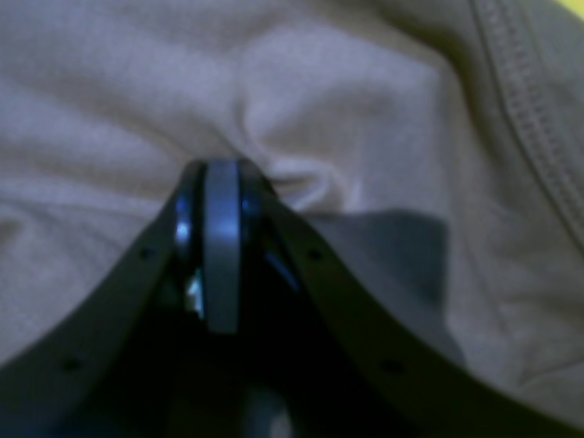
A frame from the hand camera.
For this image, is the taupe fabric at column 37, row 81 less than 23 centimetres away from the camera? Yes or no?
Yes.
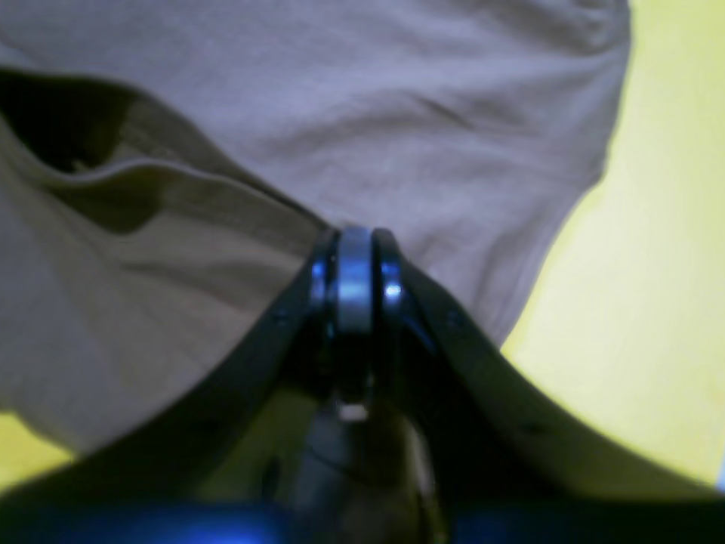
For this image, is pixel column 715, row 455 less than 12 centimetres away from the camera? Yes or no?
No.
